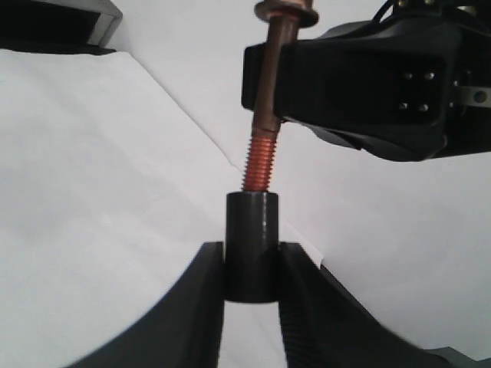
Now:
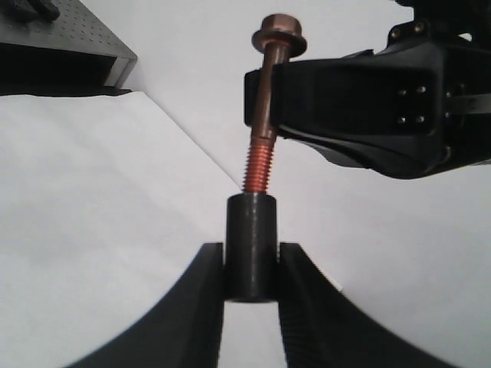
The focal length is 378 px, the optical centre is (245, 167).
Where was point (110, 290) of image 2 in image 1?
[91, 254]
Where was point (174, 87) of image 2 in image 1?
[161, 49]
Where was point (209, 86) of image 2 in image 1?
[198, 49]
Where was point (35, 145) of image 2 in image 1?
[13, 104]
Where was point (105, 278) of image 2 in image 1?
[87, 243]
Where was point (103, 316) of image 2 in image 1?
[85, 280]
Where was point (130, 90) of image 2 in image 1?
[115, 50]
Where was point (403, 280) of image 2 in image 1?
[381, 251]
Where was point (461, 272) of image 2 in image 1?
[438, 246]
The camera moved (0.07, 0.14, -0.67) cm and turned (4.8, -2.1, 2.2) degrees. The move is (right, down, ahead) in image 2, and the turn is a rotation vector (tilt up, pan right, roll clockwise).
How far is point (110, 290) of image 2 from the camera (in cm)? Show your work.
Match in image 1: (91, 254)
Lens distortion: small
Without the rotation = (91, 254) rotated by (-4.8, 2.1, -2.2) degrees = (108, 292)
Shift in x = 108 − 110 = -2 px, too small to triangulate
Estimated depth ≈ 39.9 cm
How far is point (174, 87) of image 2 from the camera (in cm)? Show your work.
Match in image 1: (161, 49)
Lens distortion: small
Without the rotation = (161, 49) rotated by (-4.8, 2.1, -2.2) degrees = (173, 87)
Shift in x = 173 − 174 = -1 px, too small to triangulate
Estimated depth ≈ 76.4 cm
